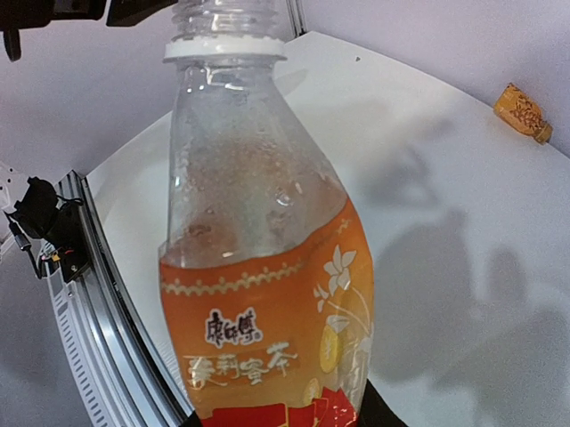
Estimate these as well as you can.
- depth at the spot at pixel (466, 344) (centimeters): 29
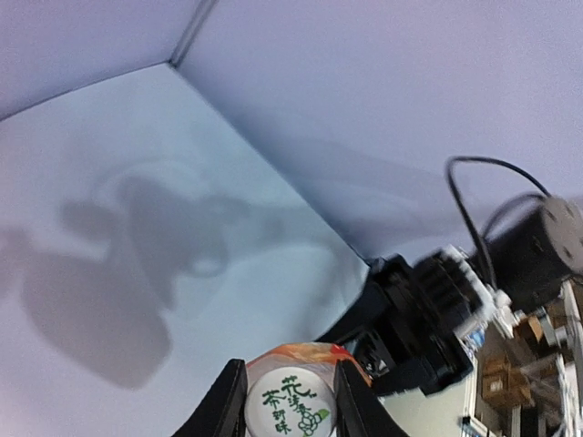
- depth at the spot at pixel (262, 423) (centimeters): 8
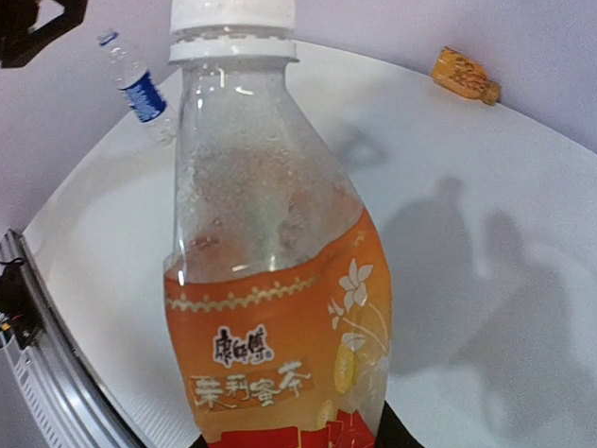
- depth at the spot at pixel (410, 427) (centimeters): 27
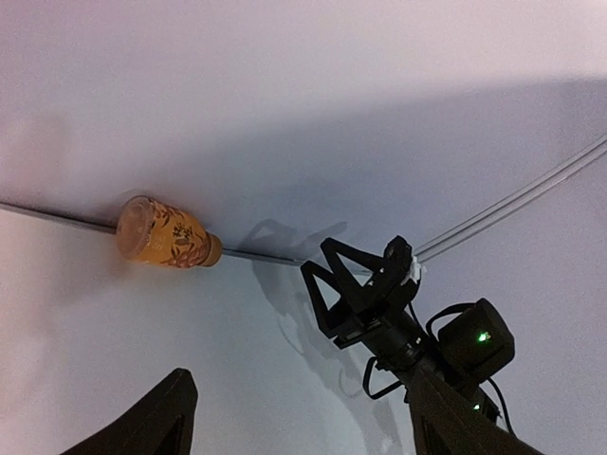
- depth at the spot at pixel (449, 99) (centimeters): 28
